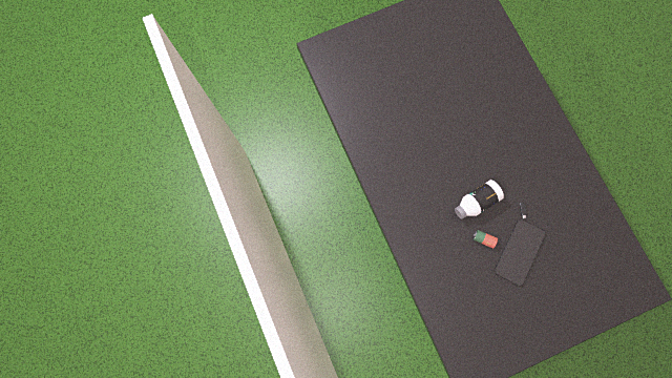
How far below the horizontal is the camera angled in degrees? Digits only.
78
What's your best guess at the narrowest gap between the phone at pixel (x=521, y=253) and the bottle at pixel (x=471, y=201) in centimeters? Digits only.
6.5
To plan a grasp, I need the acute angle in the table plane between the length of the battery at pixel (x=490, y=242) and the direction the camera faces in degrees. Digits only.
64
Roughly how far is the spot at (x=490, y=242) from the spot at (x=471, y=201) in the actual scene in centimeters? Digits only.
10.6
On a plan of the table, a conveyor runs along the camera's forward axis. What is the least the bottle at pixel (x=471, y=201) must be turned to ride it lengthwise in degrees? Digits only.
61
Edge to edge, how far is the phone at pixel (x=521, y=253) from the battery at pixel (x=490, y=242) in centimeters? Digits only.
2.6
